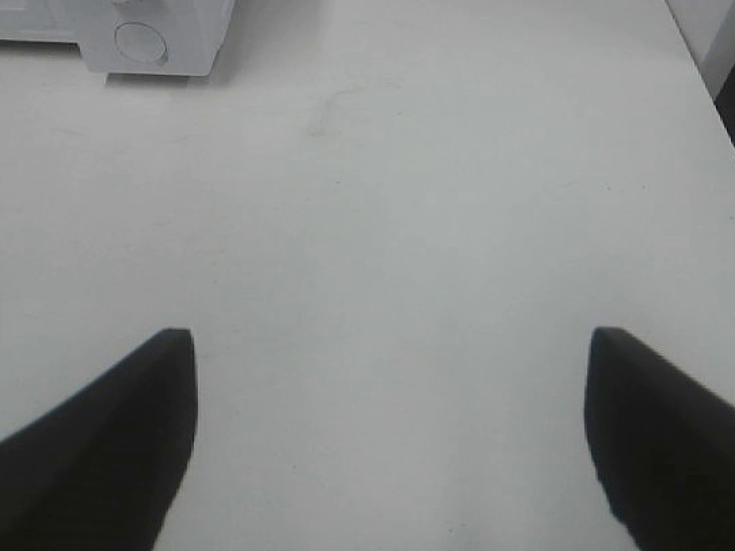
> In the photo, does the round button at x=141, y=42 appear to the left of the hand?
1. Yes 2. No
1
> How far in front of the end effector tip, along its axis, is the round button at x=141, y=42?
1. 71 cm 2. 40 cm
2
